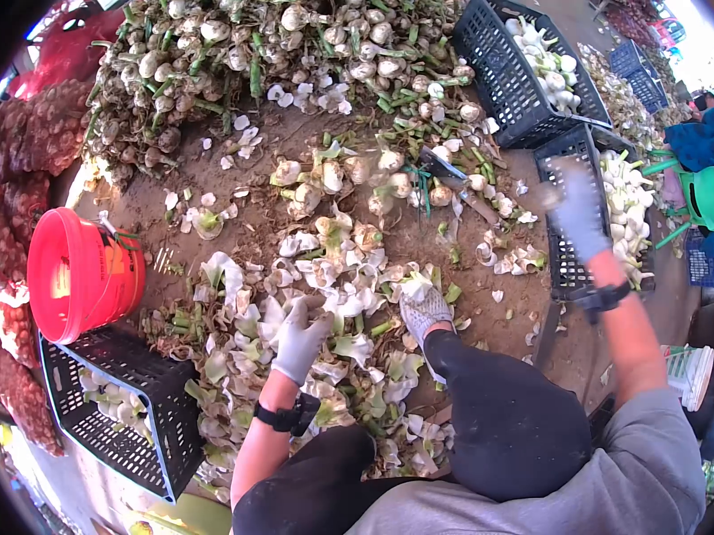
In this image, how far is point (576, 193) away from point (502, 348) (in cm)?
42.6

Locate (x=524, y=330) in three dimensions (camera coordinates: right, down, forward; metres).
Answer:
(0.421, 0.157, 0.587)

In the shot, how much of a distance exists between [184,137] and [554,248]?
0.957 meters

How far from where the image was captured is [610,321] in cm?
25.8

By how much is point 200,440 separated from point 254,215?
1.746ft

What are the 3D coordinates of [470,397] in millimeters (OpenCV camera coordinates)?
(119, 138, 248)

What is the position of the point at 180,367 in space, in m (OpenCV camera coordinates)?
(-0.358, 0.195, 0.441)

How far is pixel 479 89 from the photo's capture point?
557 mm

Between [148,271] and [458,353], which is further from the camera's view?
[148,271]

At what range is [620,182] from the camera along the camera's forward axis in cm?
40.5

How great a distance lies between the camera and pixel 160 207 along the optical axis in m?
0.499

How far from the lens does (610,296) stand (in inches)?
9.91

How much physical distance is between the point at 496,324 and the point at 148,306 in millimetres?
821

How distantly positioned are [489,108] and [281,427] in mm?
788

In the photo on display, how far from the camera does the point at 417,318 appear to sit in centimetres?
52.4

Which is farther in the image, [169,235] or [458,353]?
[169,235]

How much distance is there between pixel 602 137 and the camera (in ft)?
1.281

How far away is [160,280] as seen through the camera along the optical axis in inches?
19.88

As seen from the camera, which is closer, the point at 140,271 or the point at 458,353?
the point at 458,353

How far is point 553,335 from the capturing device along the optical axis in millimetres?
584

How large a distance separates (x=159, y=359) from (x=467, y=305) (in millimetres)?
688
